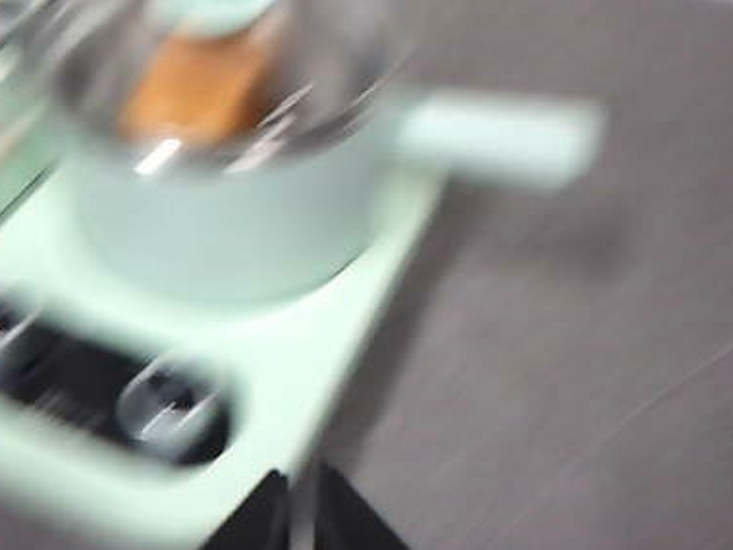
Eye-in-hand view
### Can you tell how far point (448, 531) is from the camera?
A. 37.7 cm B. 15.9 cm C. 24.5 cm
A

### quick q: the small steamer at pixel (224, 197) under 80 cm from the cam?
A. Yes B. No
A

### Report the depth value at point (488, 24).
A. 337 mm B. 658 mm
B

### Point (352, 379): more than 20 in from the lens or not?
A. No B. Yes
A

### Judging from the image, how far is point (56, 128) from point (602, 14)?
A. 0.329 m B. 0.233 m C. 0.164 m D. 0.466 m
D

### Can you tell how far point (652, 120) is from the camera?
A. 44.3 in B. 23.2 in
B

